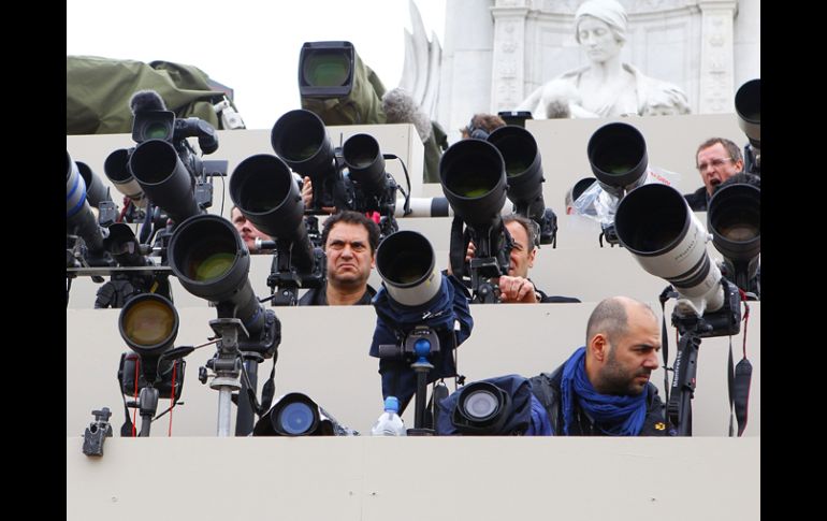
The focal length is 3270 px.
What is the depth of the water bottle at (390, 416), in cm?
835.9
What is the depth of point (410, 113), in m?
17.969
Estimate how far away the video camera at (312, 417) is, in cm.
825.0
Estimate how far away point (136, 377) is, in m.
9.320
